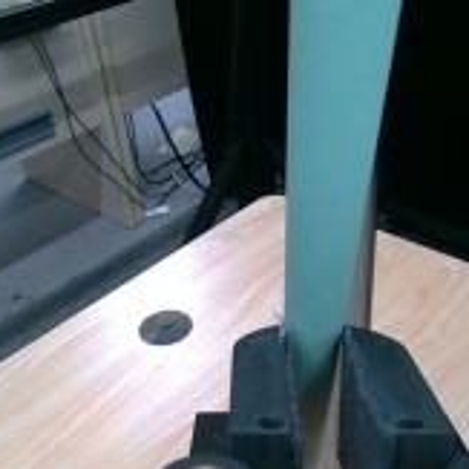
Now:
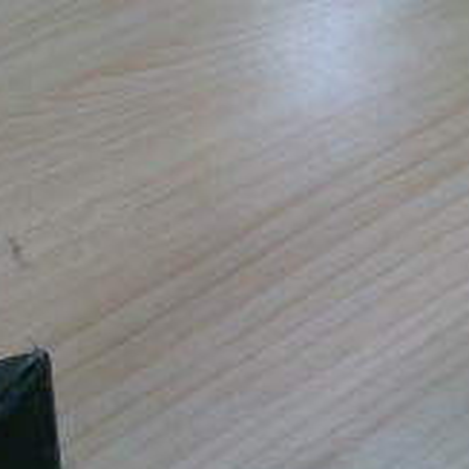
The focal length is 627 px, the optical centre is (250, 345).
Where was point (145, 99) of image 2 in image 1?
out of view
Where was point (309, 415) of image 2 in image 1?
out of view
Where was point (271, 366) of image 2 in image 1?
out of view
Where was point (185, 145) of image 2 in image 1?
out of view
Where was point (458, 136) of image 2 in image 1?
out of view
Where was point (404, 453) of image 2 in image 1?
out of view
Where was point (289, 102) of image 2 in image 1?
out of view
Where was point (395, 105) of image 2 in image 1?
out of view
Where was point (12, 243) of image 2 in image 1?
out of view
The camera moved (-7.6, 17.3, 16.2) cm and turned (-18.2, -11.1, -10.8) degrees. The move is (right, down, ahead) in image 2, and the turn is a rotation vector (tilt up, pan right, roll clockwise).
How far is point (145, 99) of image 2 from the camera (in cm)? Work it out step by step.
Match in image 1: out of view, so can't triangulate
Depth by eye ≈ 23.5 cm
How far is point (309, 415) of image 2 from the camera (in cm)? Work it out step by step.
Match in image 1: out of view, so can't triangulate
Depth by eye ≈ 16.3 cm
